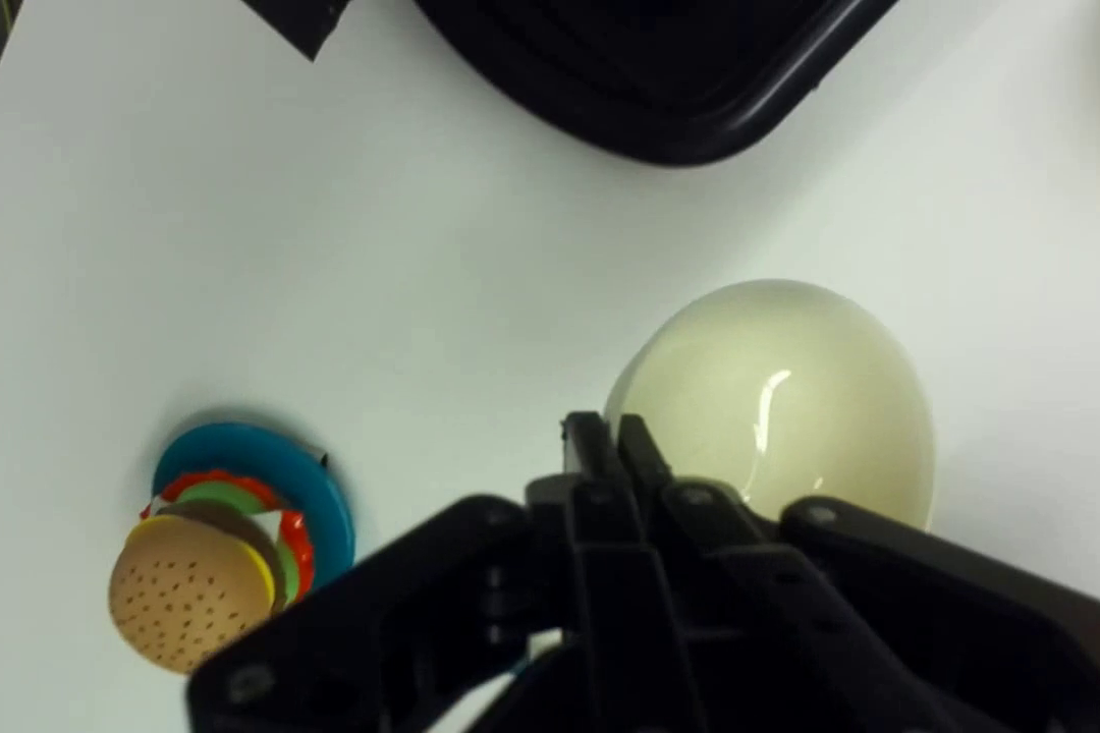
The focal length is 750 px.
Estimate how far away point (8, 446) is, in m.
0.361
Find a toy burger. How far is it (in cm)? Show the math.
Location: (240, 541)
Edges: (109, 603), (322, 465)
Apparent size = sqrt((322 - 109)^2 + (603 - 465)^2) = 254 px
Real size ≈ 9.7 cm
Depth = focal length * real size / apparent size = 750 * 9.7 / 254 = 28.6 cm
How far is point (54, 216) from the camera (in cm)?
30.9
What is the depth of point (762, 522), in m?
0.128
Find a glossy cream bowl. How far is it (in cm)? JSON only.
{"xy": [770, 385], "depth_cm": 18.8}
